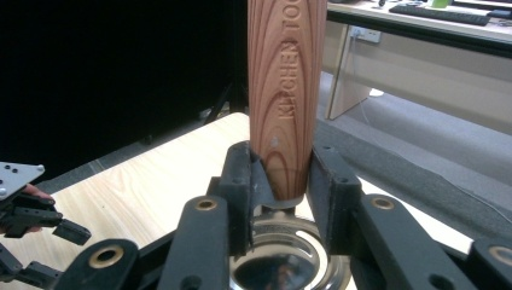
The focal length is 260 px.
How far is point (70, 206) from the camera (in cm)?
45.1
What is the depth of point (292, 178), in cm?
9.2
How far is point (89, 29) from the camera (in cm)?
91.2
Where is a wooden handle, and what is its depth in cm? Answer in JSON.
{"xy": [286, 21], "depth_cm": 7.5}
